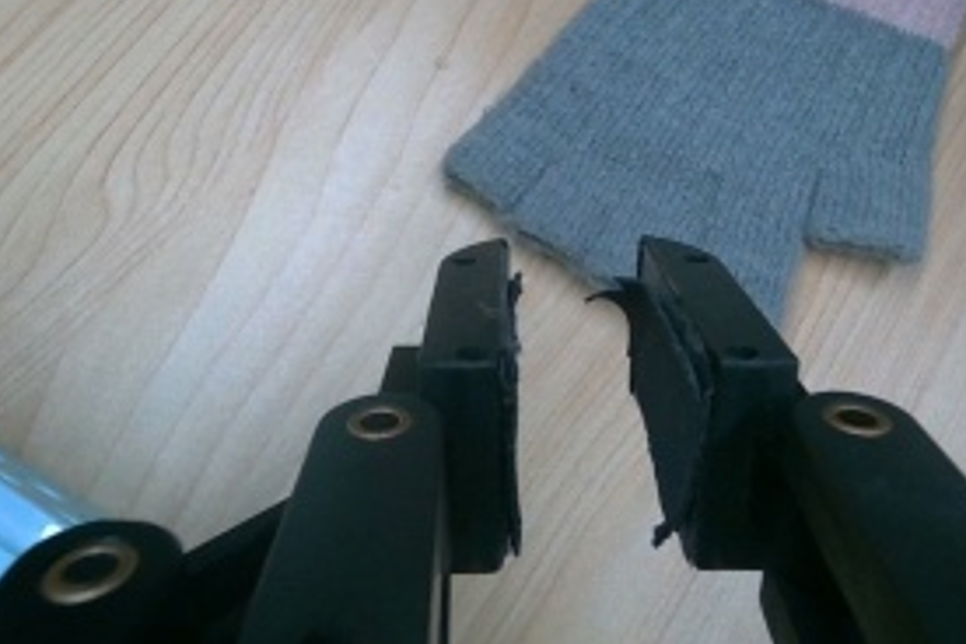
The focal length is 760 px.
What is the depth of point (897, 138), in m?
0.204
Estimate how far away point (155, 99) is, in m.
0.203
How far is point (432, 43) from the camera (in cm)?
21.3
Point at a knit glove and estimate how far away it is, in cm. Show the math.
Pixel: (715, 120)
Edge pixels: (553, 42), (936, 124)
Span in pixels = √((936 - 553)² + (124 - 42)²) = 392 px
Physical span ≈ 10.8 cm
Distance = focal length × physical span / span in pixels = 760 × 10.8 / 392 = 20.9 cm
